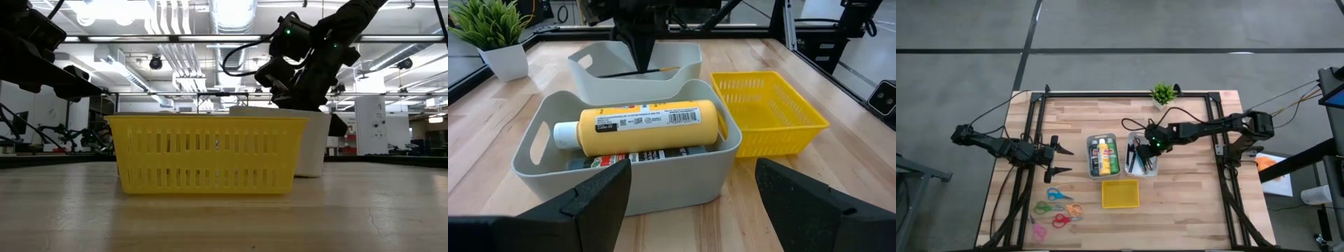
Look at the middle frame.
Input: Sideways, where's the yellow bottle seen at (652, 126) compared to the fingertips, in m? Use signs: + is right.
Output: -0.032
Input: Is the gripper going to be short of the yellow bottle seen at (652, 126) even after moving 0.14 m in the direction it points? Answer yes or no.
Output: no
